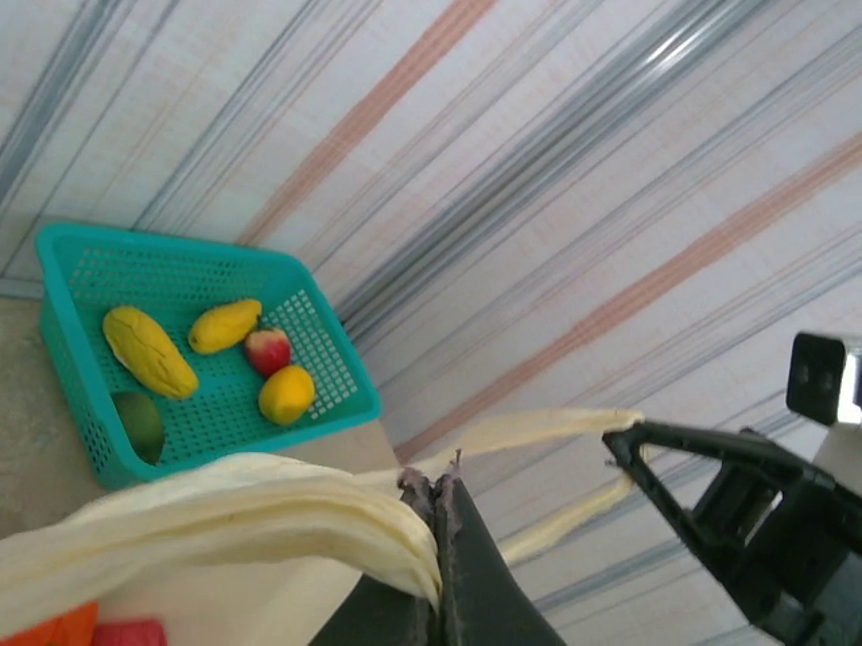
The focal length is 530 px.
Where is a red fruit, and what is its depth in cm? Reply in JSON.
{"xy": [267, 346], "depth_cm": 68.5}
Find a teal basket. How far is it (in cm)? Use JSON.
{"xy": [97, 268], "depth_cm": 52.5}
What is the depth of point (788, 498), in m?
0.22
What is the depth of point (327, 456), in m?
0.71
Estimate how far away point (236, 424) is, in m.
0.62
